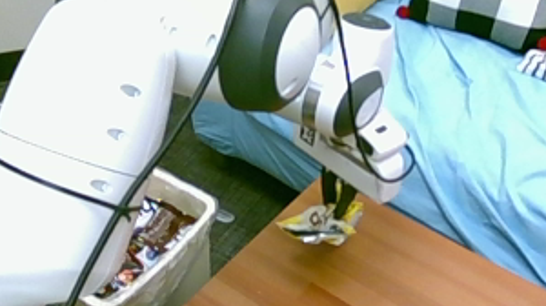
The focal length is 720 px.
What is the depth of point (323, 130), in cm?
92.7
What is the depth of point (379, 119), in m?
1.02
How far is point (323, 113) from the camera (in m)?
0.90
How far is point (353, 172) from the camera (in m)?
1.07
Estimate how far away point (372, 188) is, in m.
1.05
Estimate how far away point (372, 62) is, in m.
0.93
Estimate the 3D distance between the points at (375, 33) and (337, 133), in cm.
13.9
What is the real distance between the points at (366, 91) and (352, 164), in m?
0.19
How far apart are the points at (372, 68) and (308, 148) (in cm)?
23.4
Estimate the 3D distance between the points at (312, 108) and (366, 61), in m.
0.10
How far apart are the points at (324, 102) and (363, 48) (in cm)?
9.2
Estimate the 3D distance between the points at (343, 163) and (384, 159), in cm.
8.4
